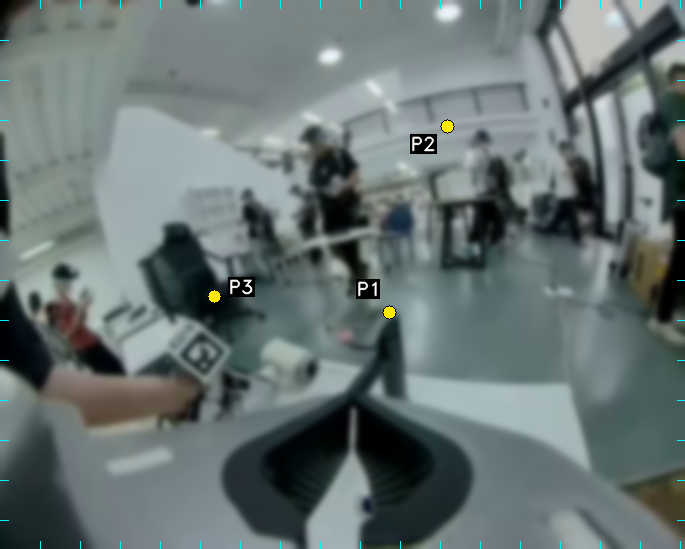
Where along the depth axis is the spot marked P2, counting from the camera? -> ~4.11 m
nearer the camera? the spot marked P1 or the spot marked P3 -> The spot marked P1
